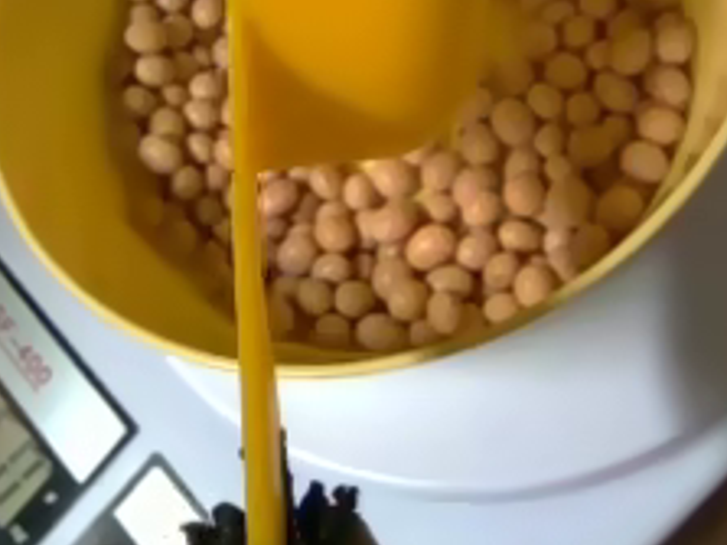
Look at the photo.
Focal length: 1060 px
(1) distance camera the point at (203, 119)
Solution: 18.1 cm.
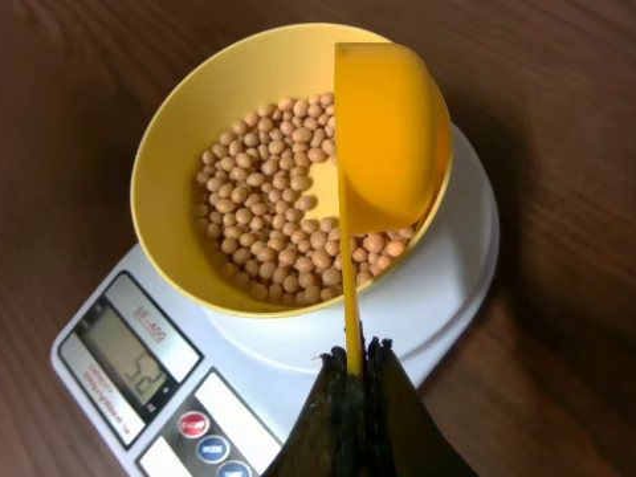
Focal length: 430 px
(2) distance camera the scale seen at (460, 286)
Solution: 16.9 cm.
